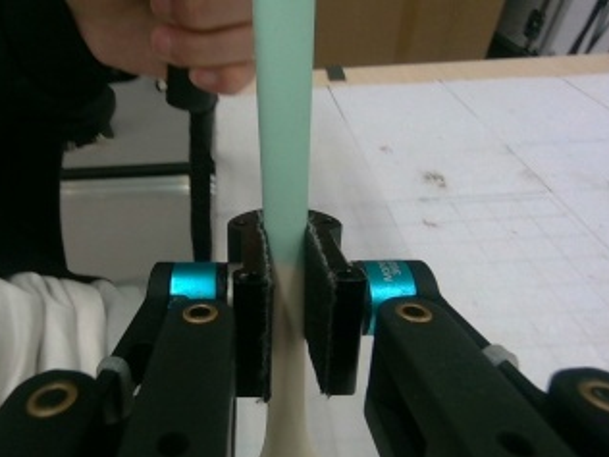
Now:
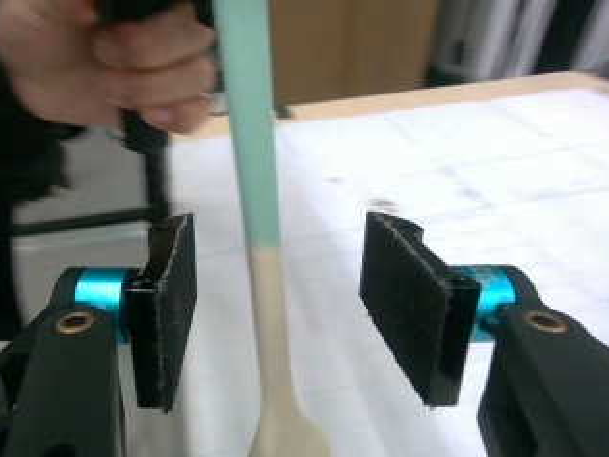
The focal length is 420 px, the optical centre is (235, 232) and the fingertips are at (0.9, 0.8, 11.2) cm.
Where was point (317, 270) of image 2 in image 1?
[357, 239]
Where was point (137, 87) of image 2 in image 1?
[187, 46]
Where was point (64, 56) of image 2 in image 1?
[124, 3]
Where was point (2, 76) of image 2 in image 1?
[70, 14]
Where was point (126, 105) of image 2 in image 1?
[174, 62]
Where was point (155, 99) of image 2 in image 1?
[202, 60]
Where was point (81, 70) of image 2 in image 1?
[139, 17]
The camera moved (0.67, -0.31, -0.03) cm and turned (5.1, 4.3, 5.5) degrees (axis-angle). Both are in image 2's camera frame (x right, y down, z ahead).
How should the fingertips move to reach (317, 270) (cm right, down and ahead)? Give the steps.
Same point in image 1: (357, 239)
Lens distortion: small
With the camera's turn undone = (357, 239) rotated by (-5.1, -4.3, -5.5) degrees = (326, 266)
Disparity in x = 326 − 317 = 9 px, too small to triangulate
Depth ≈ 28.3 cm
Right of the camera = (x − centre x) × depth / focal length = (317 − 235) × 28.3 / 420 = 5.5 cm
Down from the camera = (y − centre y) × depth / focal length = (270 − 232) × 28.3 / 420 = 2.6 cm
From the fingertips = (right, down, depth) − fingertips = (5.5, 2.6, 28.3) − (0.9, 0.8, 11.2) = (4.6, 1.8, 17.1) cm
Between the fingers? no
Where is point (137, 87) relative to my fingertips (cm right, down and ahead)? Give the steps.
Same point in image 1: (187, 46)
Lens distortion: small
With the camera's turn undone = (187, 46) rotated by (-5.1, -4.3, -5.5) degrees = (141, 94)
Disparity in y = 94 − 87 = 7 px, too small to triangulate
Depth ≈ 18.9 cm
Right of the camera = (x − centre x) × depth / focal length = (137 − 235) × 18.9 / 420 = -4.4 cm
Down from the camera = (y − centre y) × depth / focal length = (87 − 232) × 18.9 / 420 = -6.5 cm
From the fingertips = (right, down, depth) − fingertips = (-4.4, -6.5, 18.9) − (0.9, 0.8, 11.2) = (-5.3, -7.3, 7.7) cm
Between the fingers? no
